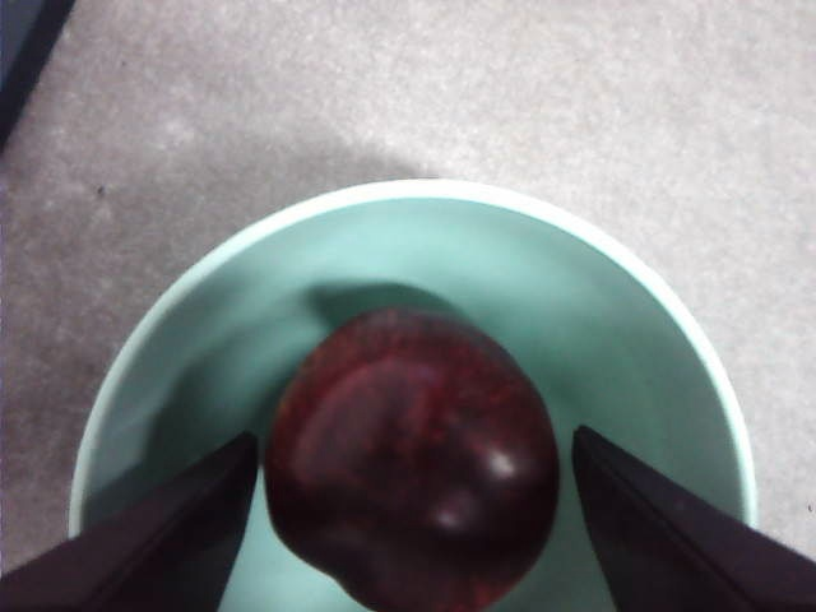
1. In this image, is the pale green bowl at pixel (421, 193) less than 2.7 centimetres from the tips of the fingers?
No.
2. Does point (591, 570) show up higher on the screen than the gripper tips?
No.
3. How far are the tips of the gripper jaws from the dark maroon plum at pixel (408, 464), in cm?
About 2.6 centimetres.
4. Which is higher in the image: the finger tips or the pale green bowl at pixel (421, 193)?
The pale green bowl at pixel (421, 193).
